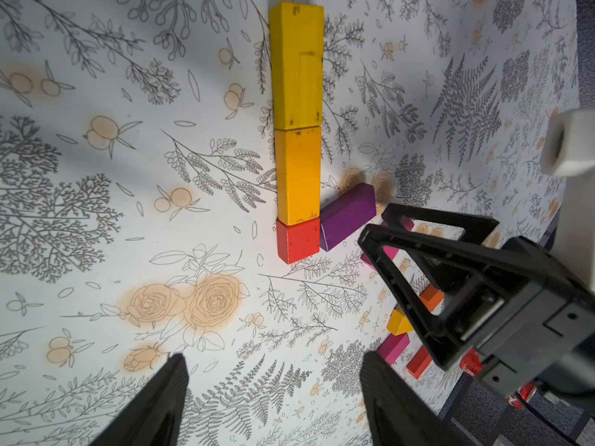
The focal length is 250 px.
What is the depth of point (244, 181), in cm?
16.5
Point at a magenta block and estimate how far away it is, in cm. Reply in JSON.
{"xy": [395, 344], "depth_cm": 34.0}
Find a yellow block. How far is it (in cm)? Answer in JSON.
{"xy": [296, 20], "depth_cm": 13.5}
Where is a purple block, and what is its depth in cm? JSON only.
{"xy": [350, 211], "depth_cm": 20.5}
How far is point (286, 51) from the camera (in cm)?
13.7
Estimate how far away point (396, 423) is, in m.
0.070
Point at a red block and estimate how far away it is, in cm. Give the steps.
Position in the image: (298, 237)
Edge pixels: (277, 242), (319, 239)
Span in the image = √((319 - 277)² + (242 - 239)²) = 42 px
True span ≈ 3.3 cm
Depth = focal length · true span / span in the image = 250 · 3.3 / 42 = 19.6 cm
